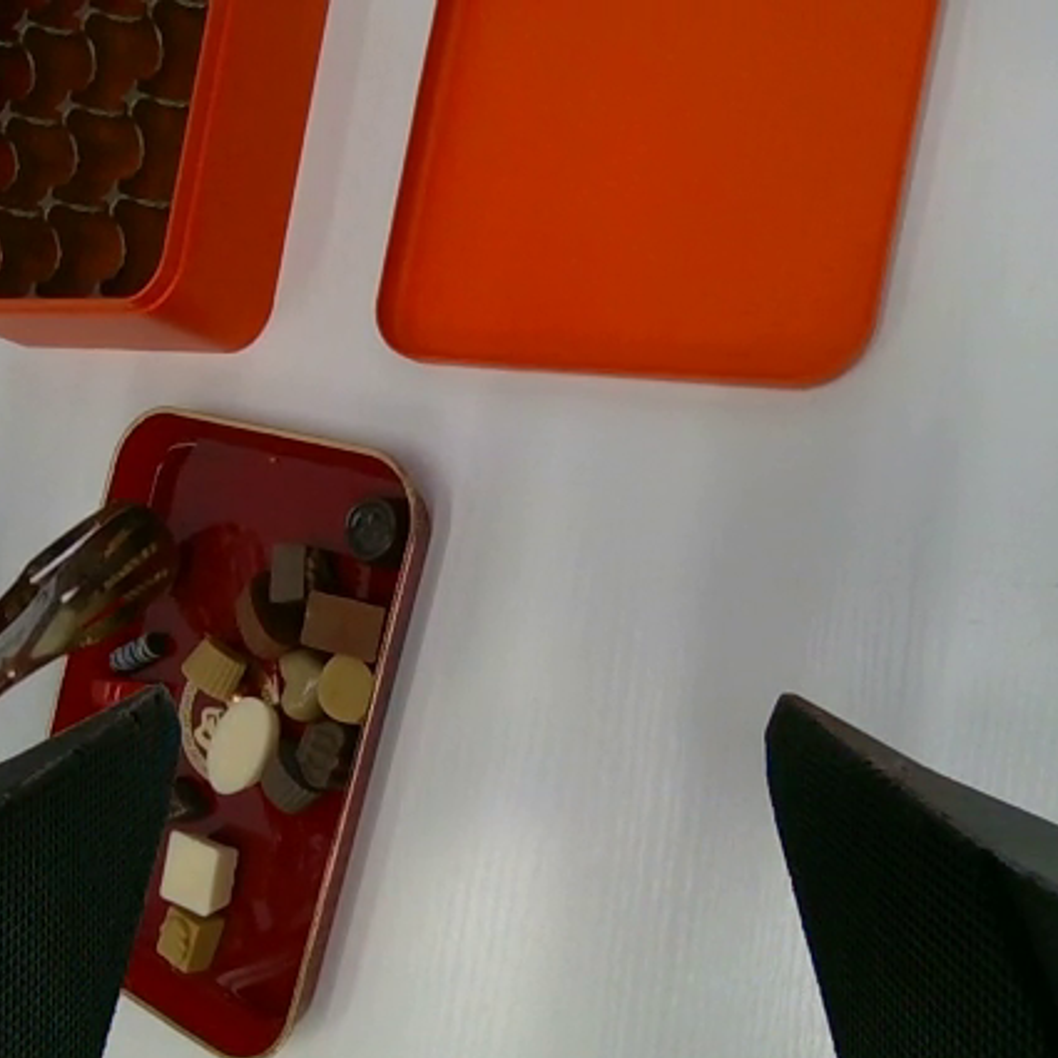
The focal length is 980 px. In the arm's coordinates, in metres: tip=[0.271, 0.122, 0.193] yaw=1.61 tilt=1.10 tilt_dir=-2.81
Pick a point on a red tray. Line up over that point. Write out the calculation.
Red tray: pixel (237, 491)
Where the gripper would land: (759, 729)
Error right in the picture ≈ -0.215 m
Error up in the picture ≈ 0.102 m
Picture right, in the arm's axes = (cos(yaw), sin(yaw)) = (cos(1.61), sin(1.61)) = (-0.039, 0.999)
Picture up, in the arm's axes = (-sin(yaw), cos(yaw)) = (-0.999, -0.039)
Move = error right × picture right + error up × picture up = -0.215 × (-0.039, 0.999) + 0.102 × (-0.999, -0.039) = (-0.094, -0.219) m
New position = tip + move = (0.271, 0.122) + (-0.094, -0.219) = (0.177, -0.097) m
Length of the move = √((-0.094)² + (-0.219)²) = 0.238 m
Lined up already (within 0.02 m)? 0.238 ≥ 0.02, so no
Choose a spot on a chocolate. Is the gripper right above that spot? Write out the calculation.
Chocolate: pixel (342, 623)
Where the gripper would land: (759, 729)
Error right in the picture ≈ -0.148 m
Error up in the picture ≈ 0.040 m
Picture right, in the arm's axes = (cos(yaw), sin(yaw)) = (cos(1.61), sin(1.61)) = (-0.039, 0.999)
Picture up, in the arm's axes = (-sin(yaw), cos(yaw)) = (-0.999, -0.039)
Move = error right × picture right + error up × picture up = -0.148 × (-0.039, 0.999) + 0.040 × (-0.999, -0.039) = (-0.034, -0.149) m
New position = tip + move = (0.271, 0.122) + (-0.034, -0.149) = (0.237, -0.027) m
Length of the move = √((-0.034)² + (-0.149)²) = 0.153 m
Lined up (within 0.02 m)? 0.153 ≥ 0.02, so no
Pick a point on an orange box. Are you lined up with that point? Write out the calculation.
Orange box: pixel (110, 163)
Where the gripper would land: (759, 729)
Error right in the picture ≈ -0.248 m
Error up in the picture ≈ 0.237 m
Picture right, in the arm's axes = (cos(yaw), sin(yaw)) = (cos(1.61), sin(1.61)) = (-0.039, 0.999)
Picture up, in the arm's axes = (-sin(yaw), cos(yaw)) = (-0.999, -0.039)
Move = error right × picture right + error up × picture up = -0.248 × (-0.039, 0.999) + 0.237 × (-0.999, -0.039) = (-0.227, -0.257) m
New position = tip + move = (0.271, 0.122) + (-0.227, -0.257) = (0.044, -0.135) m
Length of the move = √((-0.227)² + (-0.257)²) = 0.343 m
Lined up (within 0.02 m)? 0.343 ≥ 0.02, so no
